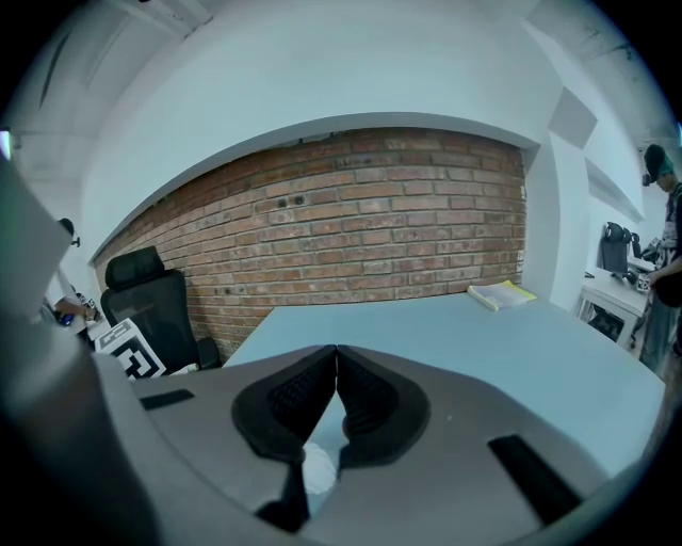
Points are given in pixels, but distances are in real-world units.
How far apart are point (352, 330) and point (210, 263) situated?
76.6 centimetres

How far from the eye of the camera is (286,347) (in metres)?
0.44

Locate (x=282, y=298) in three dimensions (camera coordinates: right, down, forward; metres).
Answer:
(-0.251, 0.134, 0.701)

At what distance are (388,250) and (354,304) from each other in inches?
10.26

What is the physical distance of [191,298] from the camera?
783mm

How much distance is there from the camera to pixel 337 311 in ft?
2.03

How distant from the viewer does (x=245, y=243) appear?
656 millimetres

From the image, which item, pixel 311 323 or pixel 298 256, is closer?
pixel 311 323

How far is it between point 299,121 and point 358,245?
0.47 m

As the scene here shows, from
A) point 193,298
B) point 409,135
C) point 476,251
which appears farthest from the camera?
point 193,298

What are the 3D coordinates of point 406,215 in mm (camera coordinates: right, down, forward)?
(255, -197, 563)

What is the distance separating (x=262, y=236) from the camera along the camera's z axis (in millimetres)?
639

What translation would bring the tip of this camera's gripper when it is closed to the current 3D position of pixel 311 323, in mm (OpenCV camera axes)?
(-89, 144, 448)

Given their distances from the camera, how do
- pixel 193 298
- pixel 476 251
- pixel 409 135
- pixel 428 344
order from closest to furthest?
pixel 428 344, pixel 409 135, pixel 476 251, pixel 193 298

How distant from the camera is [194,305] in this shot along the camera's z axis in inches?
31.27

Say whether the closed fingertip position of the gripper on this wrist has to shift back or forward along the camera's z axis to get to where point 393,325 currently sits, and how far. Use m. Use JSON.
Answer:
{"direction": "forward", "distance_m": 0.379}

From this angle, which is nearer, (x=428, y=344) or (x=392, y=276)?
(x=428, y=344)

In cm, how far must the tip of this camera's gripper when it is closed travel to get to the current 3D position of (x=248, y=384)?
6.2

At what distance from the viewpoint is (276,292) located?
69.8cm

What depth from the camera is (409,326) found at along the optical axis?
464 millimetres

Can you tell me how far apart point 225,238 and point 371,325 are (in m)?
0.73

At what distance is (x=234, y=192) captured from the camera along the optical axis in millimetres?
601

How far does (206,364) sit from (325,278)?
22.41 inches

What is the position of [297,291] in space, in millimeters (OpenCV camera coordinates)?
(-176, 101, 685)

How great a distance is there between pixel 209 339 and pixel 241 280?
31.5 centimetres

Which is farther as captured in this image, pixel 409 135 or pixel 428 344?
pixel 409 135

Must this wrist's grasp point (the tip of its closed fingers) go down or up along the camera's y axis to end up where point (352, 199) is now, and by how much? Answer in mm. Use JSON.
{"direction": "up", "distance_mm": 308}
